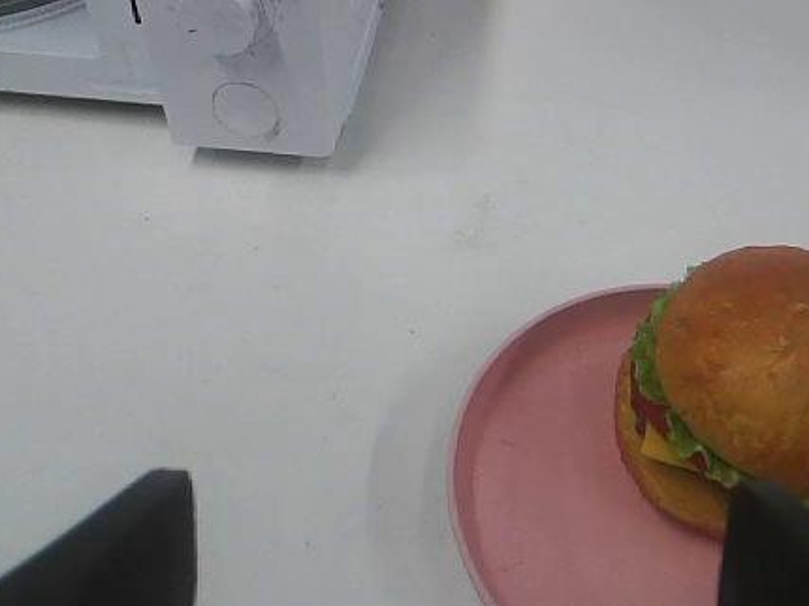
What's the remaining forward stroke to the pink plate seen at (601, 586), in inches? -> 8.0 in.
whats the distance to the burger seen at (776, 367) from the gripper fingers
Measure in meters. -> 0.236 m.
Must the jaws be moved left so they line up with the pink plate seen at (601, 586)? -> No.
